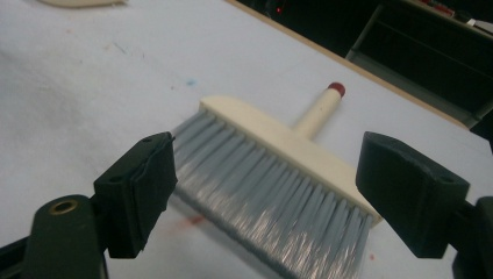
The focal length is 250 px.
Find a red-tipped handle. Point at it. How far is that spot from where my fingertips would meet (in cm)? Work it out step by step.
Where the fingertips would meet: pixel (266, 154), depth ≈ 11.2 cm
Red-tipped handle: pixel (319, 109), depth ≈ 24.8 cm
Ahead = object depth − fingertip depth = 24.8 − 11.2 = 13.6 cm
Right of the fingertips ≈ 6.3 cm
Down from the fingertips ≈ -3.5 cm
Distance = √(ahead² + right² + down²) = √(13.6² + 6.3² + (-3.5)²) = 15.4 cm
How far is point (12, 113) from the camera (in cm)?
16.8
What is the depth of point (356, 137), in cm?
27.2
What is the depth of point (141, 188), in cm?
7.0
